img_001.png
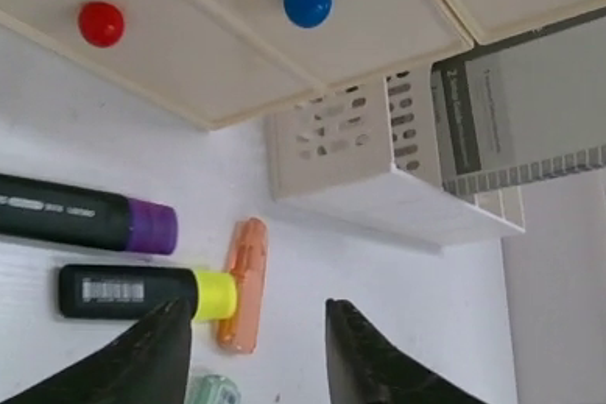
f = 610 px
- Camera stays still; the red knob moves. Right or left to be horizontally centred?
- Right.
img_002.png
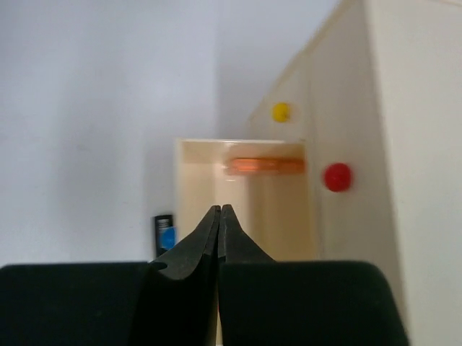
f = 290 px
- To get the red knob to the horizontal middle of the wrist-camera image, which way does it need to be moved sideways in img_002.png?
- Left.
